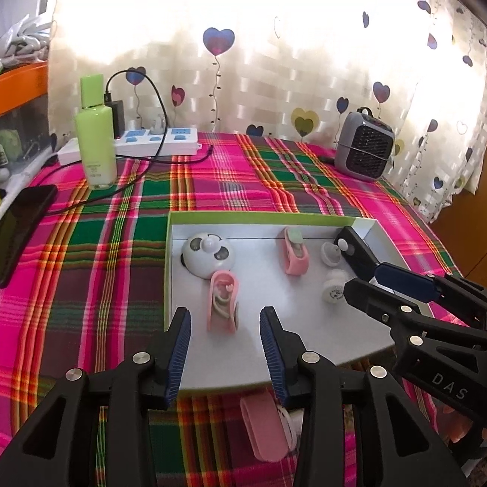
Q1. If the camera may only move in a straight line, which of the white power strip or the pink clip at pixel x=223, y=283 is the longer trip to bump?
A1. the white power strip

Q2. If a torch held at the camera lights two identical objects, which ends up lit more strongly, the pink clip or the white power strip?
A2. the pink clip

Q3. If objects in the photo were listed from top to bottom, which of the pink clip or the white power strip would come later?
A3. the pink clip

